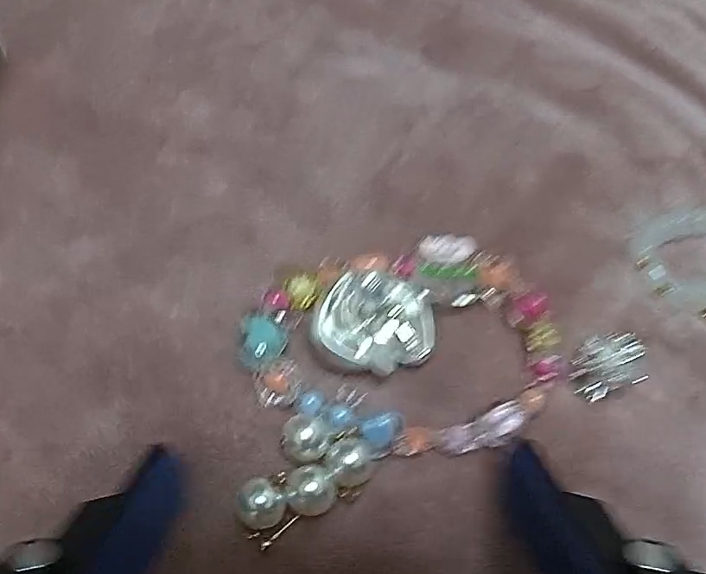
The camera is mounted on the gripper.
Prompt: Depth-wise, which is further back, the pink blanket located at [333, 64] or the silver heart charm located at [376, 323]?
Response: the pink blanket

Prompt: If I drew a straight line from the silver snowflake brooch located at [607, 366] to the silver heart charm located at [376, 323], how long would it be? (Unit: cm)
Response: 6.5 centimetres

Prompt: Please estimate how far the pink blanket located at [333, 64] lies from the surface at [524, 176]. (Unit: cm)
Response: 7.9 centimetres

